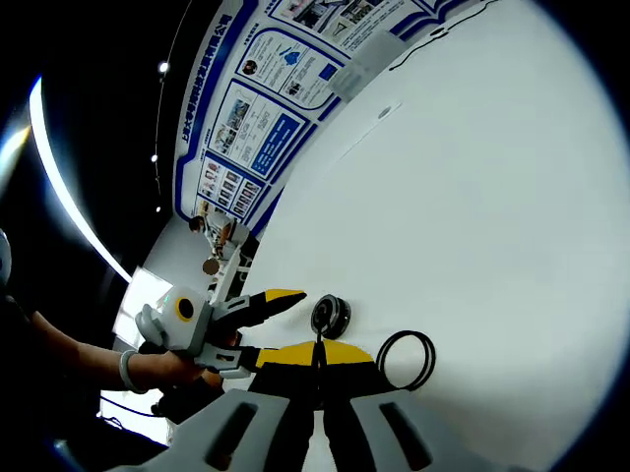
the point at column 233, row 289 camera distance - 83 in
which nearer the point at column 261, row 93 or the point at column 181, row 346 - the point at column 181, row 346
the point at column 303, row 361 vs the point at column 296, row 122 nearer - the point at column 303, row 361
